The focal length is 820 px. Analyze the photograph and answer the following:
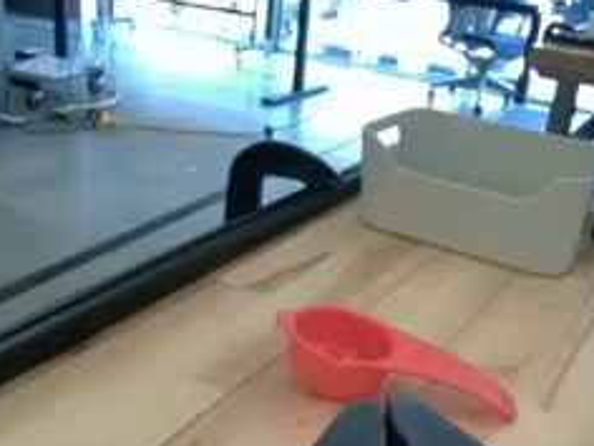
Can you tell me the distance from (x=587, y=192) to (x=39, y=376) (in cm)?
41.7

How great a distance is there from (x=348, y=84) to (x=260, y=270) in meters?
4.238

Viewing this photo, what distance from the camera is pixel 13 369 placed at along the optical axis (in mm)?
429

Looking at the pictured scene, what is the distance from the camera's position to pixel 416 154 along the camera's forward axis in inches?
31.69

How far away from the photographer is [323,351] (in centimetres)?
46.0

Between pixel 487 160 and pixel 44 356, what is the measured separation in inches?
18.78

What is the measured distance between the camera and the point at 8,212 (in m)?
3.112

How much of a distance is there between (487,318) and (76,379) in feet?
0.914

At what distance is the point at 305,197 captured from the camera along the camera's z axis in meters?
0.717

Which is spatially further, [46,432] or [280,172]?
[280,172]

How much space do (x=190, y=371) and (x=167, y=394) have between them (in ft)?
0.090

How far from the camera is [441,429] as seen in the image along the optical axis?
9.1 centimetres

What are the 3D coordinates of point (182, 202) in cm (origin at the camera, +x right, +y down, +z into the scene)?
(-47.4, -7.8, 340.7)

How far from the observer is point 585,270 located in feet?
2.169

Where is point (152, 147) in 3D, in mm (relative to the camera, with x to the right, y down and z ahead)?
(-714, -366, 4083)

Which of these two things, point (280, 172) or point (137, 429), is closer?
point (137, 429)

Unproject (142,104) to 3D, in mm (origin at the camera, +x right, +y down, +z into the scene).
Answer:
(-838, -632, 4495)

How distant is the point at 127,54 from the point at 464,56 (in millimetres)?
2265

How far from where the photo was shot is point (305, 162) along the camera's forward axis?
736 mm

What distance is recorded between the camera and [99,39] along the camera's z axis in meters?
4.844
